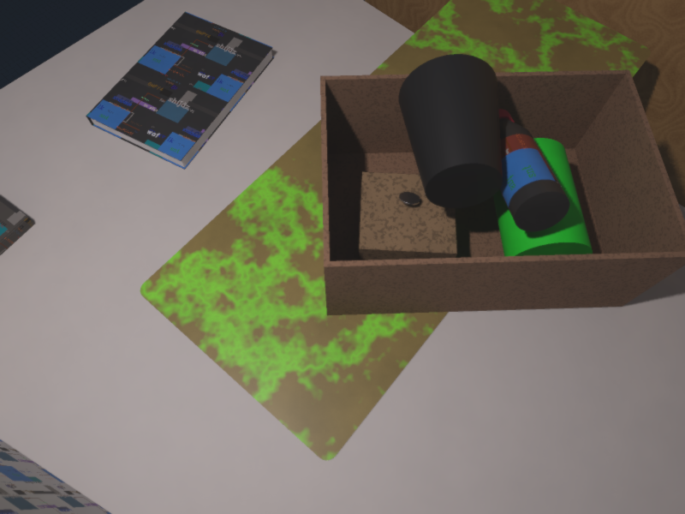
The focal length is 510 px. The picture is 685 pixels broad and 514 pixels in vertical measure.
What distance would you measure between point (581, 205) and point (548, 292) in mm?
149

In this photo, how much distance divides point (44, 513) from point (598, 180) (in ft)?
1.894

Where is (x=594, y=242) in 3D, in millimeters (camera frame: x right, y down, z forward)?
(270, -15, 542)

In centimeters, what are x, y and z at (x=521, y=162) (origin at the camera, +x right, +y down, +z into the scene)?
(15.1, -8.0, 42.7)

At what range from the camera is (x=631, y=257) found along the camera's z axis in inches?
15.96

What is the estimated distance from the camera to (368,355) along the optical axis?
1.612 feet

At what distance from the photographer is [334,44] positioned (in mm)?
669

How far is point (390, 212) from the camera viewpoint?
0.494 metres

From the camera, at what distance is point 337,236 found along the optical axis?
21.38 inches

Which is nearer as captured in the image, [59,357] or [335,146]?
[59,357]

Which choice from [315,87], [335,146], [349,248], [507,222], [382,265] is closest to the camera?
[382,265]

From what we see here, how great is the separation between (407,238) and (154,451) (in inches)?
11.84

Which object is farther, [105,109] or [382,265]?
[105,109]

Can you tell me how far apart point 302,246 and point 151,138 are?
21.9cm

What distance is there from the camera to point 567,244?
1.473 feet

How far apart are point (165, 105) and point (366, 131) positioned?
0.802ft

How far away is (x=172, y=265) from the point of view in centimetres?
53.0

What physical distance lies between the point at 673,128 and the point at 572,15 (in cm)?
27.6

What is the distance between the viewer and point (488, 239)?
0.543 m

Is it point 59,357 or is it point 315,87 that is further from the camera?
point 315,87

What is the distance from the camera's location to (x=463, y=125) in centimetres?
40.7

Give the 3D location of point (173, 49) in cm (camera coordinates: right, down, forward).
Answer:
(-21.3, -26.2, 63.9)

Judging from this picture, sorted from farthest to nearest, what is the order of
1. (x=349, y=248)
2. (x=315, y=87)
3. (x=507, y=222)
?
(x=315, y=87)
(x=349, y=248)
(x=507, y=222)
